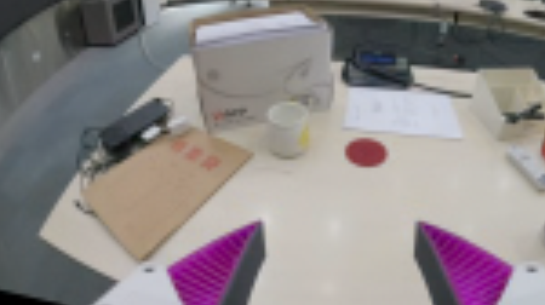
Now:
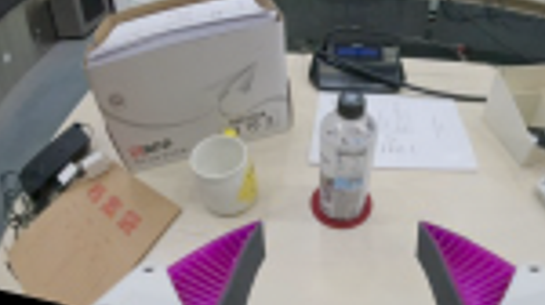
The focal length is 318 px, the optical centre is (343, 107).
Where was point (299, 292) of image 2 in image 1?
[338, 201]
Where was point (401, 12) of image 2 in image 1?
[414, 34]
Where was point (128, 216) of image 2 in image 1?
[210, 159]
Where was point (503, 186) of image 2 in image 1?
[481, 150]
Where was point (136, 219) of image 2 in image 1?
[216, 161]
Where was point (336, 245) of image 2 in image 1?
[362, 175]
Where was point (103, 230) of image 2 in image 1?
[187, 169]
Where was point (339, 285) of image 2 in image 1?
[365, 198]
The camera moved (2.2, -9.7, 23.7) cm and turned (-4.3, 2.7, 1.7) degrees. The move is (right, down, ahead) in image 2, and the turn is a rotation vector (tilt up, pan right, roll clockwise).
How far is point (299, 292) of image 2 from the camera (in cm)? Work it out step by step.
In image 1: (338, 201)
Lens distortion: too large to triangulate
Depth ≈ 34.0 cm
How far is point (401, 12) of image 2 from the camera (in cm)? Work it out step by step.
In image 1: (414, 34)
Lens distortion: small
With the camera's turn undone = (414, 34) rotated by (4.3, -2.7, -1.7) degrees = (397, 7)
Parallax in y = 7 - 12 = -5 px, too small to triangulate
Depth ≈ 198.8 cm
